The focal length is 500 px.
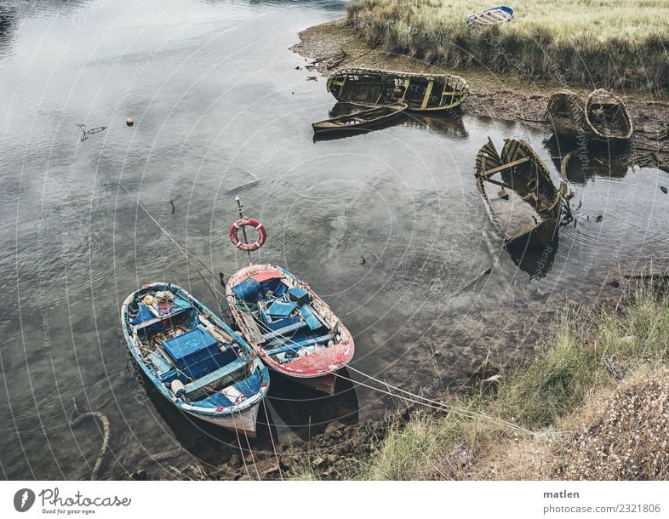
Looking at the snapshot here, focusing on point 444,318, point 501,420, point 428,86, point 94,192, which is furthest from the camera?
point 428,86

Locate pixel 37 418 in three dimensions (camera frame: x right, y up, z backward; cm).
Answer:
(-1010, -541, -1719)

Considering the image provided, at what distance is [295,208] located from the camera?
2763 centimetres

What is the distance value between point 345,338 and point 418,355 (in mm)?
3154

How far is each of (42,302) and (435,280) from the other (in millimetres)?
17409

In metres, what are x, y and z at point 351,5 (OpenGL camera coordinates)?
(1.94, 28.29, -55.94)

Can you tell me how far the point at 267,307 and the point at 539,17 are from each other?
40511 millimetres

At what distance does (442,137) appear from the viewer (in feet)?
116

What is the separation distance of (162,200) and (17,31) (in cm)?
4095

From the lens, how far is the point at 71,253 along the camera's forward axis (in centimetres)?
2499

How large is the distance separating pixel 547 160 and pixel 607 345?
19236 millimetres

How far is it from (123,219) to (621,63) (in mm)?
36800

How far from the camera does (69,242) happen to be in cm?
2579

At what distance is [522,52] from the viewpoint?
4186 centimetres

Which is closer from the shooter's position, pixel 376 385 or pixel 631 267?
pixel 376 385

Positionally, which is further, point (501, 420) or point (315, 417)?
point (315, 417)

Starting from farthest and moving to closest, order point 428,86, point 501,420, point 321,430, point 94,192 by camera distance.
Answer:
point 428,86 > point 94,192 > point 321,430 > point 501,420

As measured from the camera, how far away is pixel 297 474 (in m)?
14.5

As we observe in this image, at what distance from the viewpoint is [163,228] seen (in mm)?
26418

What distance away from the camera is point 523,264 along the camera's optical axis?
23.3 m

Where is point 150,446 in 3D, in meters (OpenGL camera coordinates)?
(-5.86, -5.95, -16.04)

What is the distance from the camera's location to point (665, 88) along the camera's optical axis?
3714 cm
